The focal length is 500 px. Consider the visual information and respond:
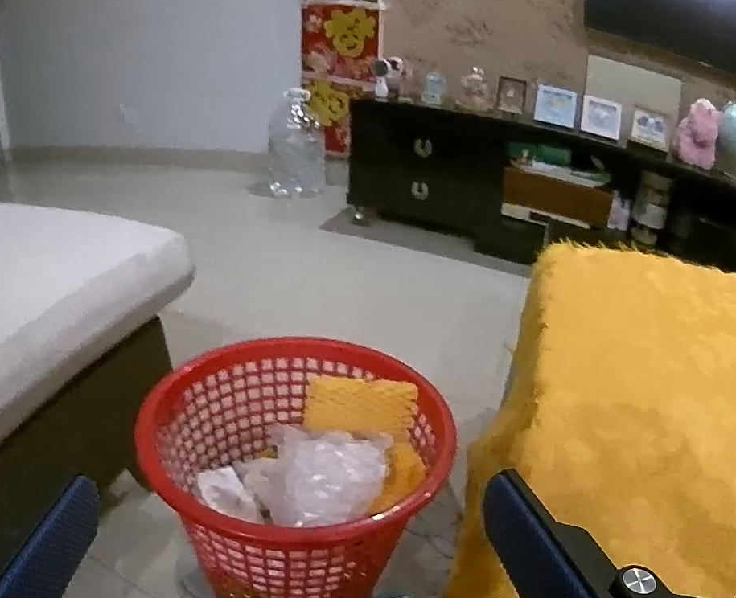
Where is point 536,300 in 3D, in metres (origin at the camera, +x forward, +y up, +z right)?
(0.550, 0.001, 0.193)

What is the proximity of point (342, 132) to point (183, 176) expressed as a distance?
792 millimetres

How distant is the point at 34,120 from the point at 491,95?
2.875m

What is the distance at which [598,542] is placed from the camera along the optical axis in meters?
0.256

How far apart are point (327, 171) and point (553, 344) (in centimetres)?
180.8

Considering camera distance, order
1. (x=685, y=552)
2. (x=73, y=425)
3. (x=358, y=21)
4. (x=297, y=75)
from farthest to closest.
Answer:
(x=297, y=75), (x=358, y=21), (x=73, y=425), (x=685, y=552)

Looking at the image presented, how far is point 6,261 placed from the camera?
0.446 metres

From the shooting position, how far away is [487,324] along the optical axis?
1220 millimetres

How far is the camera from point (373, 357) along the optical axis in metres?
0.395

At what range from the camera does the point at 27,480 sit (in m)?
0.395

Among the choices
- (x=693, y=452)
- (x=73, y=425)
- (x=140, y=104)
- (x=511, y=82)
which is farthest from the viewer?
(x=140, y=104)

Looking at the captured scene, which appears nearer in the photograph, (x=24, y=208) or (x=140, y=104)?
(x=24, y=208)

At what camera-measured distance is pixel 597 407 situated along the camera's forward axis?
1.200 ft

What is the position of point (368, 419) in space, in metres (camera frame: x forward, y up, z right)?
(0.348, -0.086, 0.001)

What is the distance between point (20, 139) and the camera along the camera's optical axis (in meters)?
2.751

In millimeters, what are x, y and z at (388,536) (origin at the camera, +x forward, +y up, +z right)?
(273, -140, 16)

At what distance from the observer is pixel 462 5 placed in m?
1.624

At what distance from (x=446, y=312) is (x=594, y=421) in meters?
0.906

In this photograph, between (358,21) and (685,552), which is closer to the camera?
(685,552)

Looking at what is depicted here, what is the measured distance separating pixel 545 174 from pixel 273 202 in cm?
102.1

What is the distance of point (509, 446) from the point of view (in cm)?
36.5

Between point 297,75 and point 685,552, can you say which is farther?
point 297,75

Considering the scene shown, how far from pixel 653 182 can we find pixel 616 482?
1.458 meters
